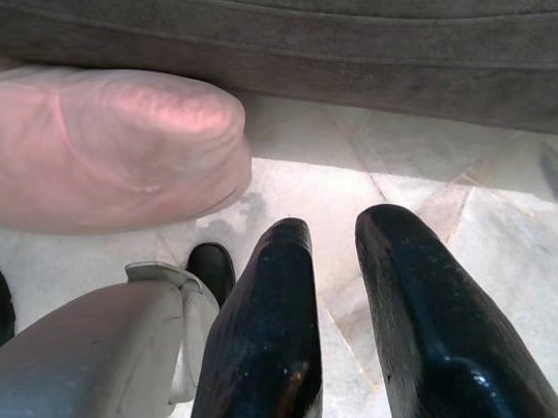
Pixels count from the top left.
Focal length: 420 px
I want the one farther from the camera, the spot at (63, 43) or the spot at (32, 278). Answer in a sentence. Comparing how far the spot at (63, 43) and the spot at (32, 278) are from the camera, the farther is the spot at (32, 278).
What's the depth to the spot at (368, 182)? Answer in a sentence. In this image, the depth of the spot at (368, 182) is roughly 655mm.
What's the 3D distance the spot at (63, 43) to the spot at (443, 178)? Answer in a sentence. The direct distance between the spot at (63, 43) and the spot at (443, 178) works out to 558mm.
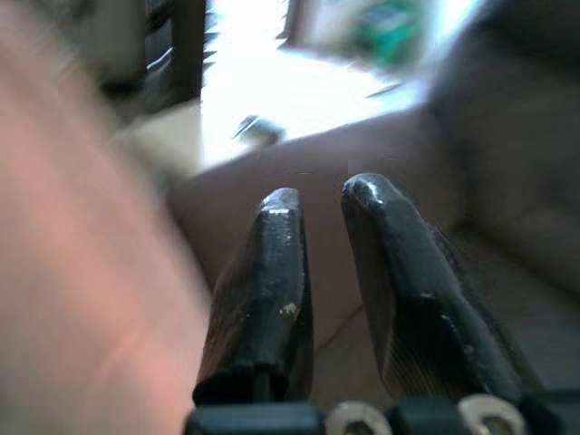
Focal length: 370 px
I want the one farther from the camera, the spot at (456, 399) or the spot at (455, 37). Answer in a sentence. Comparing how far the spot at (456, 399) and the spot at (455, 37) are from the camera, the farther is the spot at (455, 37).
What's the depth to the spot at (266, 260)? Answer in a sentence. In this image, the depth of the spot at (266, 260) is roughly 63mm.
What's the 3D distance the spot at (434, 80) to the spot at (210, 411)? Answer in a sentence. The direct distance between the spot at (434, 80) and the spot at (210, 411) works out to 839mm.
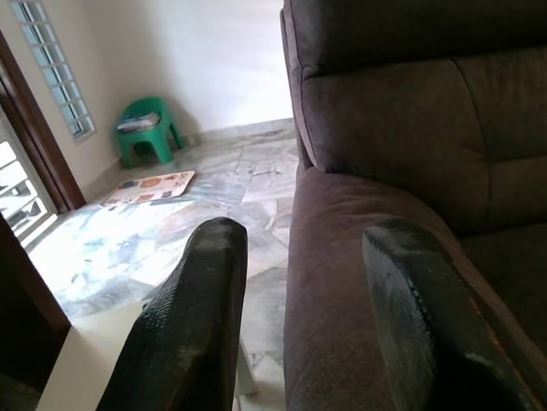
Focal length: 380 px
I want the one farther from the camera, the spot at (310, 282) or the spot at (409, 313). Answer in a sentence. Comparing how far the spot at (310, 282) and the spot at (409, 313) are from the camera, the farther is the spot at (310, 282).
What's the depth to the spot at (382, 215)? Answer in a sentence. In this image, the depth of the spot at (382, 215) is roughly 579mm.
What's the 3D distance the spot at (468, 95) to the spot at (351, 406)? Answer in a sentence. The direct distance between the spot at (468, 95) and the spot at (351, 406) works out to 584mm.
